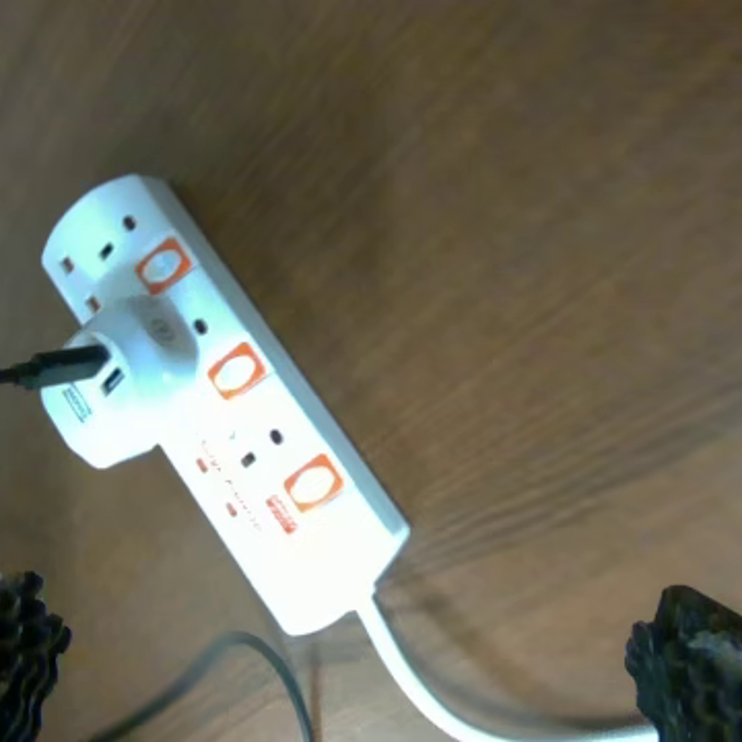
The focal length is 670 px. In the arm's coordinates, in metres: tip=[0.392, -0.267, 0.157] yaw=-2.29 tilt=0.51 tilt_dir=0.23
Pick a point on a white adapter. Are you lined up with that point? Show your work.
White adapter: pixel (198, 392)
Spot straight below the gripper: (545, 407)
Offset right in the image: about -0.134 m
Offset up in the image: about 0.000 m
Image right, in the arm's axes = (cos(yaw), sin(yaw)) = (cos(-2.29), sin(-2.29)) = (-0.659, -0.752)
Image up, in the arm's axes = (-sin(yaw), cos(yaw)) = (0.752, -0.659)
Move = offset right * image right + offset up * image up = -0.134 * (-0.659, -0.752) + 0.000 * (0.752, -0.659) = (0.088, 0.101) m
Goal = tip + move = (0.392, -0.267) + (0.088, 0.101) = (0.480, -0.166) m
Length of the move = sqrt(0.088^2 + 0.101^2) = 0.134 m
Lined up (within 0.02 m)? 0.134 >= 0.02, so no
